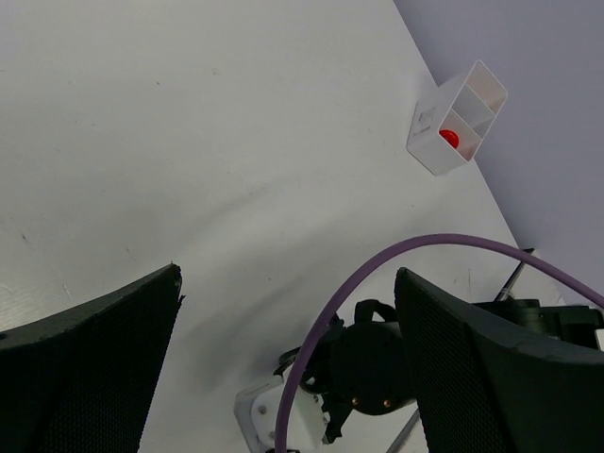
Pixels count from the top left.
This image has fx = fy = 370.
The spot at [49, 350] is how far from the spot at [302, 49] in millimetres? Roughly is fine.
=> 608
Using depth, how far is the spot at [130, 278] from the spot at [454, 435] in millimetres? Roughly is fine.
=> 342
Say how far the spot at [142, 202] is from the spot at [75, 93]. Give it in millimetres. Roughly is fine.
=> 131
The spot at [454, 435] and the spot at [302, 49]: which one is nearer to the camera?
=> spot at [454, 435]
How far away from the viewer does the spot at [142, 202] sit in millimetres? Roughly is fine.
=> 390
